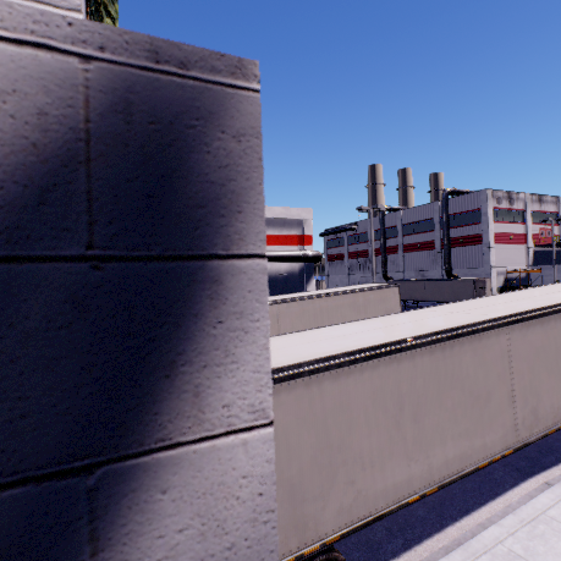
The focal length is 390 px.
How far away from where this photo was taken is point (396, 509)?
21.6 ft

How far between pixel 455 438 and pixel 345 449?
2489 millimetres

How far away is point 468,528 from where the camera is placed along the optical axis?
7402 millimetres

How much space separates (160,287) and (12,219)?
0.15 m

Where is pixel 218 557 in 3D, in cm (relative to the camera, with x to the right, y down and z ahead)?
(-7, 32, 47)

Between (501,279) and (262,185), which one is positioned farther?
(501,279)

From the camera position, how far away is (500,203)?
48717 mm

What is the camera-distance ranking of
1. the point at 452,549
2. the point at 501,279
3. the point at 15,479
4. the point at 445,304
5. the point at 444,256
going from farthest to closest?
the point at 444,256, the point at 501,279, the point at 445,304, the point at 452,549, the point at 15,479

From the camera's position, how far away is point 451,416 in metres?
7.18

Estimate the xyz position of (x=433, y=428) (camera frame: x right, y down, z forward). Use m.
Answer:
(2.80, 2.68, 6.99)

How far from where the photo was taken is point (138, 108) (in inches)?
17.2

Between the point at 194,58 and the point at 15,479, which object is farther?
the point at 194,58

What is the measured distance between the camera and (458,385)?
23.9 feet

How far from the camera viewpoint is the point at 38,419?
399 mm

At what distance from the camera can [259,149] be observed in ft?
1.62

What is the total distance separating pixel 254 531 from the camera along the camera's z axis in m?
0.49

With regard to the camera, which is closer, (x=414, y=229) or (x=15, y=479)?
(x=15, y=479)

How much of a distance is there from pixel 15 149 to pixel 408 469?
25.0 ft

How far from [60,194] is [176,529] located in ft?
1.24

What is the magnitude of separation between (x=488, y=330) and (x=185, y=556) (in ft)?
27.6

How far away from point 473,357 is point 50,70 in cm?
830

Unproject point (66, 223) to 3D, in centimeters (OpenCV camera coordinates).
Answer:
(-21, -6, 41)

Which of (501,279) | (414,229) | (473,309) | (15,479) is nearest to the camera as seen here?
(15,479)
